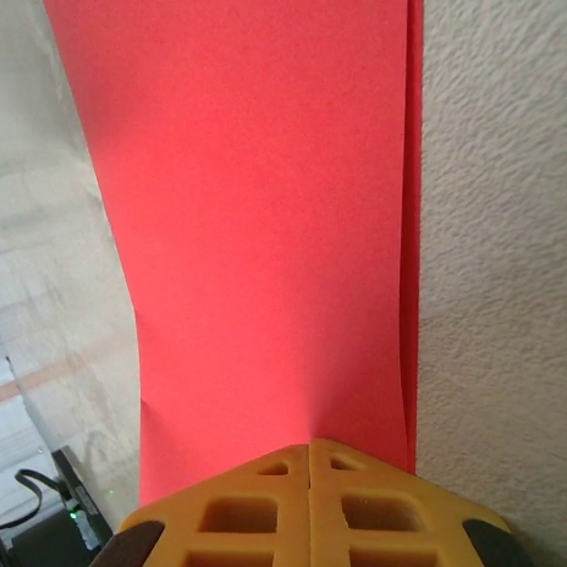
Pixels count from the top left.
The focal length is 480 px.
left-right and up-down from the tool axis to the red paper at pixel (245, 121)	left 1.1 centimeters, then up 6.3 centimeters
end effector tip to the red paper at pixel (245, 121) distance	6.4 centimeters
